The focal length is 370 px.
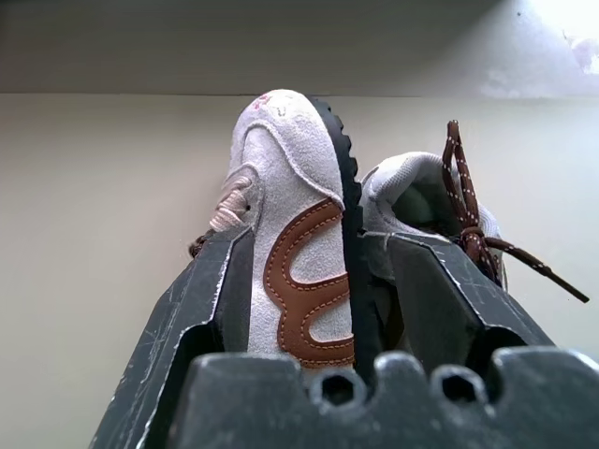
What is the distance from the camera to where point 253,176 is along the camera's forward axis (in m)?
0.151

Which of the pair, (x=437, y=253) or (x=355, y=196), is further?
(x=355, y=196)

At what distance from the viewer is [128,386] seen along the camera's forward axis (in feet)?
0.180

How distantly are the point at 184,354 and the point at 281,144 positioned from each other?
0.117 metres

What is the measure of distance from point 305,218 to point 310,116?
0.174ft

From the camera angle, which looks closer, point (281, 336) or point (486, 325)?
point (486, 325)

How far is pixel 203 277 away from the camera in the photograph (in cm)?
7.0

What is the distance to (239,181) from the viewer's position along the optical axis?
14.9 cm

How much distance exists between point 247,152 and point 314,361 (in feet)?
0.293

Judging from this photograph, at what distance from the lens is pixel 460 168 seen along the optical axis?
0.508 feet

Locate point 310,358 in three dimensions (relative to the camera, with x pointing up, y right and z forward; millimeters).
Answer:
(-46, 5, 126)

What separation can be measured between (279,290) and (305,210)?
32 millimetres

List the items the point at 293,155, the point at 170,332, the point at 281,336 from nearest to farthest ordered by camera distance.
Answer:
the point at 170,332 → the point at 281,336 → the point at 293,155

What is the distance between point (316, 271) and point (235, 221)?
0.037 metres

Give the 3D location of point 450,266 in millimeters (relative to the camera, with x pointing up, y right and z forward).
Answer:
(-9, 32, 75)

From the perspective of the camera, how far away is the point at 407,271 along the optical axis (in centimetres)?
9.1

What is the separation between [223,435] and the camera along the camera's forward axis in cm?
4.1

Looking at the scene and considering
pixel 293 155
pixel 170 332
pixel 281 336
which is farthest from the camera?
pixel 293 155

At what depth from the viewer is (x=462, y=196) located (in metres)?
0.149

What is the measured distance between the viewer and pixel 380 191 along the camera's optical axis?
6.22 inches

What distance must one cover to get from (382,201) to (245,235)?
8.2 centimetres

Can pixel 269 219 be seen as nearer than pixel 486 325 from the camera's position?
No

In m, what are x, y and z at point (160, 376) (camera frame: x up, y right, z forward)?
(-0.023, -0.020, 0.055)
